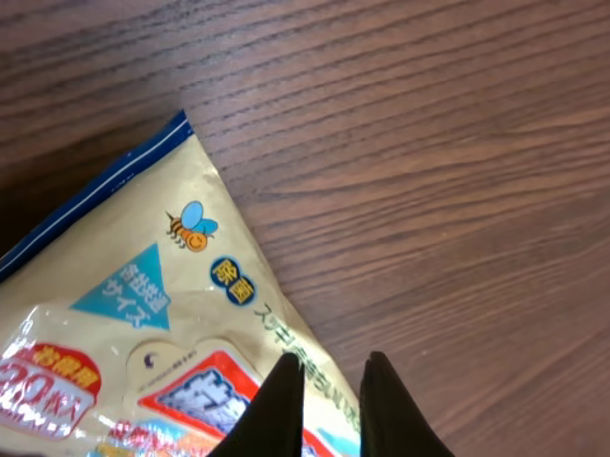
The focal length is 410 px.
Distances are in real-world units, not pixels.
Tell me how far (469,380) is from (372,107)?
0.599 feet

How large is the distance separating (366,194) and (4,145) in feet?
0.486

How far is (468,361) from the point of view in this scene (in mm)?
254

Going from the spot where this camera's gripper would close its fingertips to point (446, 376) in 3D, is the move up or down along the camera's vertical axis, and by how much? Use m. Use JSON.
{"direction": "down", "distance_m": 0.058}

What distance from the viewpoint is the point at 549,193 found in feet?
0.801

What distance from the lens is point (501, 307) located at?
0.252 metres

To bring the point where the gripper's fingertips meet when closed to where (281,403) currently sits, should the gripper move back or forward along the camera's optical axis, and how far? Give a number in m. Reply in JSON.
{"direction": "back", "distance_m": 0.024}

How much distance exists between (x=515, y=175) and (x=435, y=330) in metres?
0.101

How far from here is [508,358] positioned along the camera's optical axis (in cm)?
26.6

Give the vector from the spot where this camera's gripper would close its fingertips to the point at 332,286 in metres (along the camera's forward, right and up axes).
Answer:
(0.114, 0.010, 0.005)

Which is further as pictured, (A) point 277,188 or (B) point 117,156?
(A) point 277,188

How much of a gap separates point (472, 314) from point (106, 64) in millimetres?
227

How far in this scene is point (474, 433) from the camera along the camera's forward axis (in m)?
0.271

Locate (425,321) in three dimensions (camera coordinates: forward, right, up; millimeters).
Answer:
(235, 69, -54)

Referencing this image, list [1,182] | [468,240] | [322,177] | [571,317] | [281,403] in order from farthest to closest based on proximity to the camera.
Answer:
[571,317] → [468,240] → [322,177] → [1,182] → [281,403]

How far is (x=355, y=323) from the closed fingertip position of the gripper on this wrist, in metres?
0.127

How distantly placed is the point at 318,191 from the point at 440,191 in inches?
2.74

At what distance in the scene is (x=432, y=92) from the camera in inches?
7.98

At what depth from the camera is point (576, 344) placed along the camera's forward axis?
0.939ft

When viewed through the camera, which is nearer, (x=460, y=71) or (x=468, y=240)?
(x=460, y=71)

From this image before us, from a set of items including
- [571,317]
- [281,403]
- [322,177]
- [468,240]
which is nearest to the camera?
[281,403]

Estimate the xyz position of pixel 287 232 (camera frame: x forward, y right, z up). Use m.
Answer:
(0.195, -0.008, -0.002)

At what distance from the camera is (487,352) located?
0.845ft

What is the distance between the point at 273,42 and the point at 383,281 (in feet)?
0.419

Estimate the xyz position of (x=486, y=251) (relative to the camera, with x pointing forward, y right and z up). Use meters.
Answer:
(0.238, 0.107, -0.014)

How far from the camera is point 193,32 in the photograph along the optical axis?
16.4 centimetres
